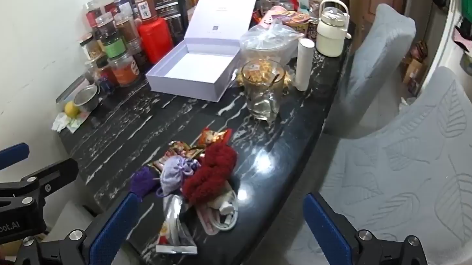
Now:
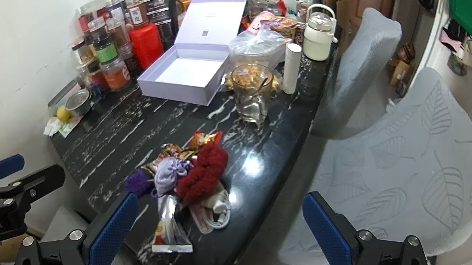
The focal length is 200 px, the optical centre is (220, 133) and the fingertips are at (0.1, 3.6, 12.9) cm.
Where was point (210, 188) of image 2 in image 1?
[216, 189]
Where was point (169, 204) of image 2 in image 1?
[174, 204]
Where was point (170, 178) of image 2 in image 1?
[176, 177]
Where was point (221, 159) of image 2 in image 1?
[229, 158]
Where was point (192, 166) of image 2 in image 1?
[199, 165]
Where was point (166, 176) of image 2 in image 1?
[172, 175]
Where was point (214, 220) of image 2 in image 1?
[220, 222]
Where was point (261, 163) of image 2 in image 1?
[271, 163]
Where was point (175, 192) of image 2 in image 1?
[180, 192]
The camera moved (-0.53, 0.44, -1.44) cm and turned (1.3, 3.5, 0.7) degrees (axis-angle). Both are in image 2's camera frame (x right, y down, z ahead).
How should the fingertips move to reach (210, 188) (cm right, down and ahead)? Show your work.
Same point in image 1: (216, 189)
Lens distortion: small
Corrected for the turn = (216, 189) rotated by (-1.3, -3.5, -0.7) degrees = (204, 194)
Disparity in x = 204 - 210 = -6 px, too small to triangulate
Depth by eye: about 28.0 cm
Right of the camera: about -1.5 cm
Down from the camera: about 7.9 cm
Offset = (right, down, depth) - fingertips = (-1.5, 7.9, 28.0) - (0.1, 3.6, 12.9) = (-1.6, 4.3, 15.1) cm
Between the fingers? no
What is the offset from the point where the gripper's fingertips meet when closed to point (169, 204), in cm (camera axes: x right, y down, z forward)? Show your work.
Same point in image 1: (174, 204)
Lens distortion: small
Corrected for the turn = (174, 204) rotated by (-1.3, -3.5, -0.7) degrees = (161, 211)
Disparity in x = 161 - 169 = -8 px, too small to triangulate
Depth by eye: about 30.2 cm
Right of the camera: about -8.3 cm
Down from the camera: about 11.5 cm
Offset = (right, down, depth) - fingertips = (-8.3, 11.5, 30.2) - (0.1, 3.6, 12.9) = (-8.4, 7.9, 17.3) cm
Between the fingers? no
